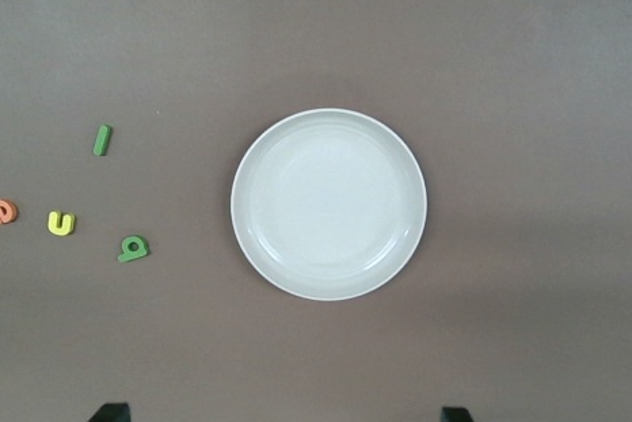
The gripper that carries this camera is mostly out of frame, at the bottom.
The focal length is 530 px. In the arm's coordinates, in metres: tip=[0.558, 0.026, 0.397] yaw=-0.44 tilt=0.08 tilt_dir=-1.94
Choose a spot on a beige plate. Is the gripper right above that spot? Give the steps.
Beige plate: pixel (328, 205)
Where the gripper would land: (308, 209)
Offset right in the image ≈ 0.021 m
Offset up in the image ≈ 0.004 m
Image right, in the arm's axes = (cos(yaw), sin(yaw)) = (cos(-0.44), sin(-0.44)) = (0.905, -0.426)
Image up, in the arm's axes = (-sin(yaw), cos(yaw)) = (0.426, 0.905)
Move = offset right · image right + offset up · image up = 0.021 · (0.905, -0.426) + 0.004 · (0.426, 0.905) = (0.021, -0.005) m
Target = tip + move = (0.558, 0.026) + (0.021, -0.005) = (0.579, 0.021) m
Distance to move = √(0.021² + (-0.005)²) = 0.022 m
Lined up (within 0.02 m)? 0.022 ≥ 0.02, so no
